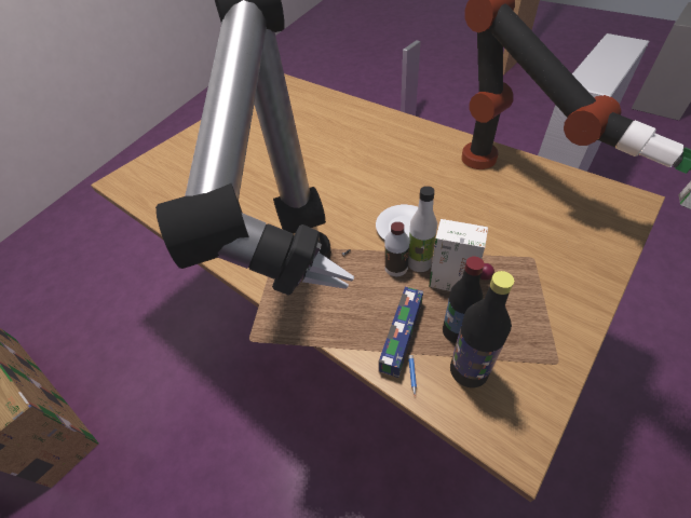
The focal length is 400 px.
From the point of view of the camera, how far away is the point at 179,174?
130.6 cm

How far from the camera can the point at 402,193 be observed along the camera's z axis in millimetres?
1167

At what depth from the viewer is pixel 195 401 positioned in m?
1.650

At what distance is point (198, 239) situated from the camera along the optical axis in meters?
0.494

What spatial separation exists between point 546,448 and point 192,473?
50.45 inches

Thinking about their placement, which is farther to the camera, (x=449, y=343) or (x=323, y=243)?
(x=323, y=243)

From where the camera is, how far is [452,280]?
90.0 centimetres

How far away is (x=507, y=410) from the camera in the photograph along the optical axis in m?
0.752

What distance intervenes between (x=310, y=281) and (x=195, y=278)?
1.673m

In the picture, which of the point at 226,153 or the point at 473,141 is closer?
the point at 226,153

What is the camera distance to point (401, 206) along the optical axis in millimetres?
1112

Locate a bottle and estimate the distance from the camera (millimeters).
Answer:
[483,334], 640 millimeters

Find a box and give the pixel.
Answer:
(401,332)

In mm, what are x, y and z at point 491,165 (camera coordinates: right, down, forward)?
(440, -281, 1206)

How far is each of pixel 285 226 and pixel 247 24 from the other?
39.3cm

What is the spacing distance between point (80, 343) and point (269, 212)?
1.353 meters

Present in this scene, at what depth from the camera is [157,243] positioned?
2266mm

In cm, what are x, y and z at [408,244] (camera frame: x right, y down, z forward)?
(14.3, -3.3, 90.6)

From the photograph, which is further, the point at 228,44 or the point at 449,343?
the point at 449,343
